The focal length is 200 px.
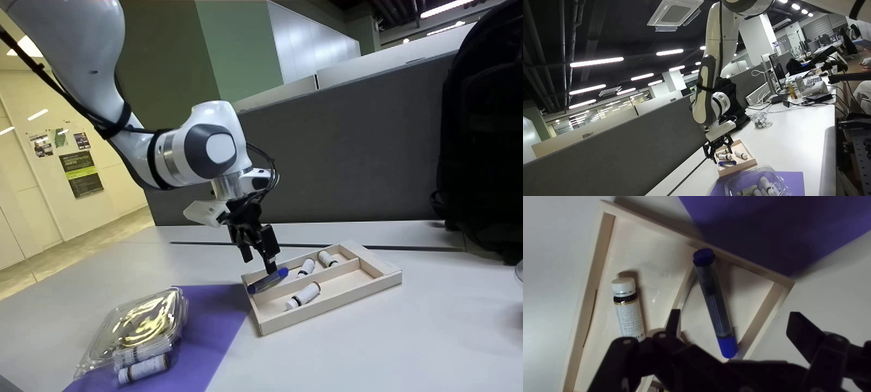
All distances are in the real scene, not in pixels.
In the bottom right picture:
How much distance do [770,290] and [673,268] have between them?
0.10 metres

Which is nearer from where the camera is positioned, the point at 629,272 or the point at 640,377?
the point at 640,377

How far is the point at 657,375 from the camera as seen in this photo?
116mm

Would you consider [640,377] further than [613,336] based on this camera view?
No

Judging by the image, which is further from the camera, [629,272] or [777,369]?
[629,272]

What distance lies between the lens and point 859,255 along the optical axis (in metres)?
0.20

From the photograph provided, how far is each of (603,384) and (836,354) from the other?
4.08 inches

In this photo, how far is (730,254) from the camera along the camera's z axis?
0.594ft

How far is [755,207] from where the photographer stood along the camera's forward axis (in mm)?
184

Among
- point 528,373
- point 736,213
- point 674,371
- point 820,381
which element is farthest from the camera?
point 528,373

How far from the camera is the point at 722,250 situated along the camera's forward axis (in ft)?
0.65

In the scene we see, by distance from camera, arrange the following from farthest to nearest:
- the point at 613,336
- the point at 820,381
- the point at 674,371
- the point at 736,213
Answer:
1. the point at 613,336
2. the point at 736,213
3. the point at 674,371
4. the point at 820,381

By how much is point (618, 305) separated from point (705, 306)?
8.9cm

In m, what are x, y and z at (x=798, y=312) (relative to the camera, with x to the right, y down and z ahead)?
(0.077, 0.013, 0.152)

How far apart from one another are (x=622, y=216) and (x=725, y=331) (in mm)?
140

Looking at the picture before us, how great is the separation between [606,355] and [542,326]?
18.8cm

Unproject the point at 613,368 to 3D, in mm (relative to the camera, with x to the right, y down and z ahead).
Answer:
(-37, 32, 88)

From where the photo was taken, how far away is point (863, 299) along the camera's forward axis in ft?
0.72

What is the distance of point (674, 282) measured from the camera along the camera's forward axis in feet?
0.68

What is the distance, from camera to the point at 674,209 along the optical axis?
0.18 m

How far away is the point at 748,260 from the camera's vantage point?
0.663 feet

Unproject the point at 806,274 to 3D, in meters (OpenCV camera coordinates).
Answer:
(0.112, -0.022, 0.208)
